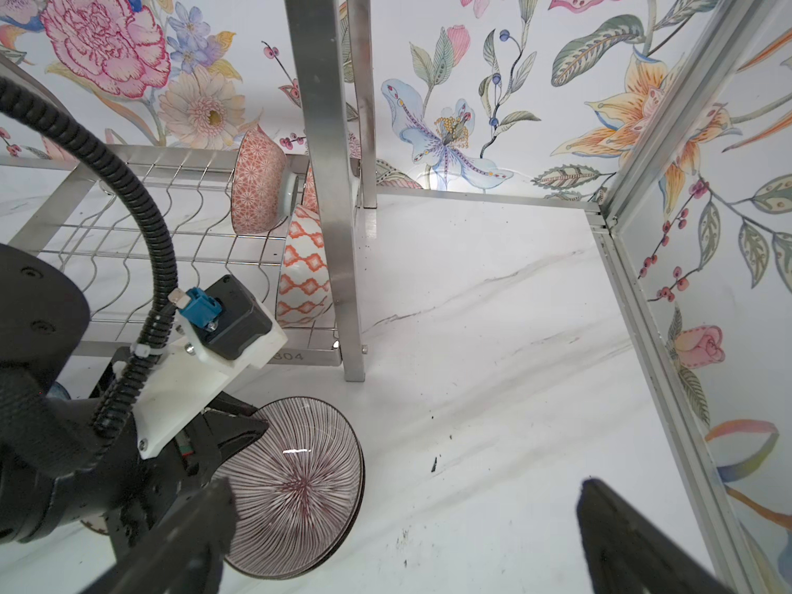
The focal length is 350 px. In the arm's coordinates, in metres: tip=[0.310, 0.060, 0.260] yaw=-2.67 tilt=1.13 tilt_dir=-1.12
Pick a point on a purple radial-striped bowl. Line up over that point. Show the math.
Purple radial-striped bowl: at (296, 476)
Going straight down, the gripper lands at: (387, 558)
Gap right in the image ~ -0.078 m
Gap up in the image ~ 0.053 m
Image right, in the arm's axes = (cos(yaw), sin(yaw)) = (cos(-2.67), sin(-2.67)) = (-0.891, -0.454)
Image up, in the arm's axes = (-sin(yaw), cos(yaw)) = (0.454, -0.891)
Move = gap right * image right + gap up * image up = -0.078 * (-0.891, -0.454) + 0.053 * (0.454, -0.891) = (0.094, -0.012) m
Goal = tip + move = (0.310, 0.060) + (0.094, -0.012) = (0.404, 0.048) m
Distance to move = sqrt(0.094**2 + (-0.012)**2) = 0.095 m
Lined up already (within 0.02 m)? 0.095 >= 0.02, so no
